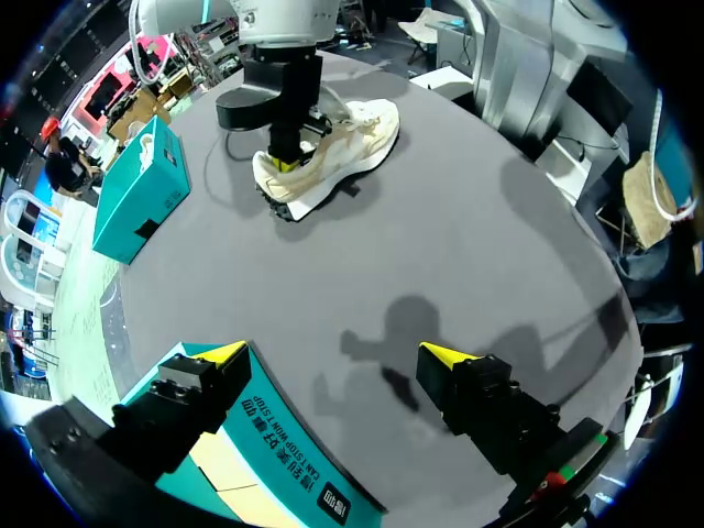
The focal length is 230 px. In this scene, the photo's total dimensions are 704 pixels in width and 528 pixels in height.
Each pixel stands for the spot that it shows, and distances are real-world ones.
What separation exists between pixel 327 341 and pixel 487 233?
0.939 ft

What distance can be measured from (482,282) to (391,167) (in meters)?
0.237

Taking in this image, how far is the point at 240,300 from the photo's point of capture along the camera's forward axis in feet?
1.144

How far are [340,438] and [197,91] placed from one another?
4627mm

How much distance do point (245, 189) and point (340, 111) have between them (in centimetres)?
23.9

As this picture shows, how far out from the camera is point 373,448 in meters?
0.247

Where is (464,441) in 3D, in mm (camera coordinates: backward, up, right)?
(-224, -254, 172)

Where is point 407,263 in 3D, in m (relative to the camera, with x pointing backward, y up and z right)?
(-0.318, 0.000, 0.088)

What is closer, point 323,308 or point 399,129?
point 323,308

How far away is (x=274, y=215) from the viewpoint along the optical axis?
38.4 cm

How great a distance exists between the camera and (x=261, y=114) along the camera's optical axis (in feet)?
0.578

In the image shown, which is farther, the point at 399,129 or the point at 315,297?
the point at 399,129

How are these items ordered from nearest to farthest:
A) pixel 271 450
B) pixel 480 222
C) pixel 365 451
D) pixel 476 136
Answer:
pixel 271 450 < pixel 365 451 < pixel 480 222 < pixel 476 136

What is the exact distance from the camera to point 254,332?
0.329 meters

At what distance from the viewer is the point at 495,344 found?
0.259m

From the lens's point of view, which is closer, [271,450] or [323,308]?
[271,450]

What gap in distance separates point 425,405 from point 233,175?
0.547 meters

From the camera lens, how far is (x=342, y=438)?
0.259 meters

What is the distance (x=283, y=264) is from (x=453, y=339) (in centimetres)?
27.2

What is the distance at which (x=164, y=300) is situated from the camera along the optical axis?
1.258ft

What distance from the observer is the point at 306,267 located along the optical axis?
34.4cm

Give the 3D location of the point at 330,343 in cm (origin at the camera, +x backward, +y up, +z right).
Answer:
(-30.5, -11.0, -1.9)

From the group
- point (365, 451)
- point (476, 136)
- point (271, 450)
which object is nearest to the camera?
point (271, 450)
